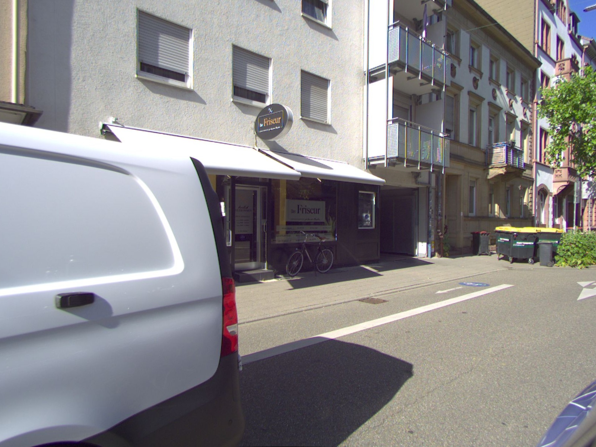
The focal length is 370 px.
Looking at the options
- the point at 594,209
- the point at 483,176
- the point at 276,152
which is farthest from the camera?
the point at 594,209

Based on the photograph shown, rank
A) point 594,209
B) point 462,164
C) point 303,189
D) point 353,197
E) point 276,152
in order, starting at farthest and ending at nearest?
point 594,209
point 462,164
point 303,189
point 353,197
point 276,152

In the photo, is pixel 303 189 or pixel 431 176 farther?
pixel 431 176

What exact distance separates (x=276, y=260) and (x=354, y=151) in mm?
4436

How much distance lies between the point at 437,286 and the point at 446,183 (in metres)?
9.31

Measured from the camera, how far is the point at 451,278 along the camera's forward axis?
1055 centimetres

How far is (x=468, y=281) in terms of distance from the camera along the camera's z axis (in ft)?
33.1

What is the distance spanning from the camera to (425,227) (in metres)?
15.1

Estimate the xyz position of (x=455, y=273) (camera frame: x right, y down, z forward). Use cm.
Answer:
(477, 144, 1139)

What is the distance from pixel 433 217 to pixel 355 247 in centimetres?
482

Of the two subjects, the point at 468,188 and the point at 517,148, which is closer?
the point at 468,188

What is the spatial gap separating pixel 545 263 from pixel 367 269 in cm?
774

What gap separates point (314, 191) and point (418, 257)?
501cm

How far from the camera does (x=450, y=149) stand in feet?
43.6

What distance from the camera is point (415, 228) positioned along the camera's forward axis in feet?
50.1

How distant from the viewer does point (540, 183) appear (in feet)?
79.0

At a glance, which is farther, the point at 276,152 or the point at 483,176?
the point at 483,176

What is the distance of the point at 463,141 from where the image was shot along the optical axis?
16766mm

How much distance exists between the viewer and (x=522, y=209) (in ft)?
72.0

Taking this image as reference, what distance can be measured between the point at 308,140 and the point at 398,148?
2766 mm

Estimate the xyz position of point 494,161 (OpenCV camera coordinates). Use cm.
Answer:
(960, -291, 1837)

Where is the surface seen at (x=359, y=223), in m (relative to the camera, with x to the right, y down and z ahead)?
(2.00, 0.01, 12.02)

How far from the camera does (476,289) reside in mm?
8821
